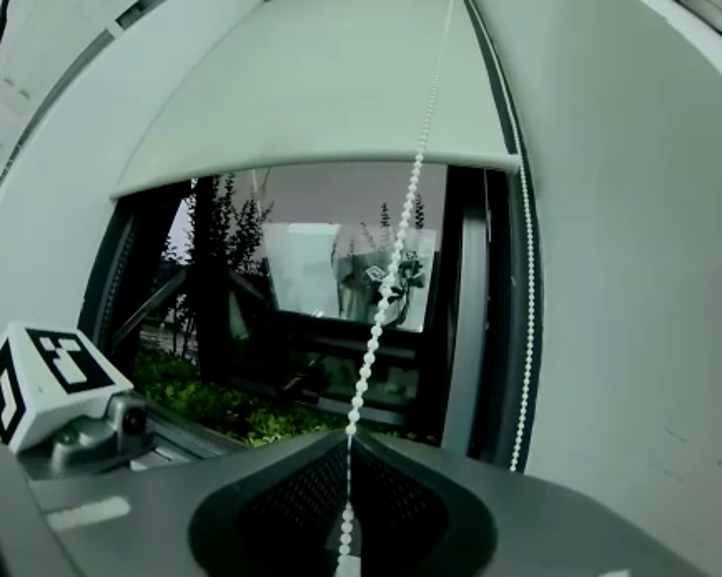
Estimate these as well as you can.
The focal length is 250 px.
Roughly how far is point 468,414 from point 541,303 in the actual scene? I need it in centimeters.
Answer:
13.9 cm
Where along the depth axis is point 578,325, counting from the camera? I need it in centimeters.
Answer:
16.4 cm
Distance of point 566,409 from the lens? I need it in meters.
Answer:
0.154 m
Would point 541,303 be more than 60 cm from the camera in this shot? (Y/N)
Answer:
N
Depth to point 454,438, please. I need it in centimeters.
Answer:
23.5 cm
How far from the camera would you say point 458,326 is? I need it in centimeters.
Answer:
26.8 cm
